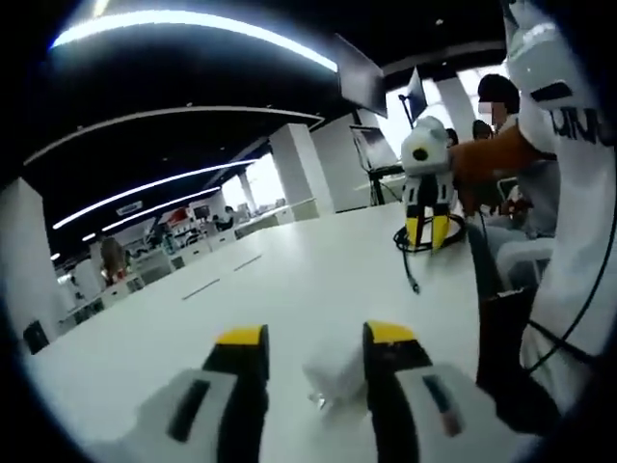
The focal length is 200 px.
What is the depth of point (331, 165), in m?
5.38
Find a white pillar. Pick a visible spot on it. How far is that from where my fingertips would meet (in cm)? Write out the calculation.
Where the fingertips would meet: pixel (308, 309), depth ≈ 12.4 cm
White pillar: pixel (294, 153), depth ≈ 447.8 cm
Ahead = object depth - fingertip depth = 447.8 - 12.4 = 435.4 cm
Right of the fingertips ≈ -41.9 cm
Down from the fingertips ≈ -183.9 cm
Total distance = √(ahead² + right² + down²) = √(435.4² + (-41.9)² + (-183.9)²) = 474.5 cm
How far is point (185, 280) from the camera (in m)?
0.66
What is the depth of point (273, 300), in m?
0.32
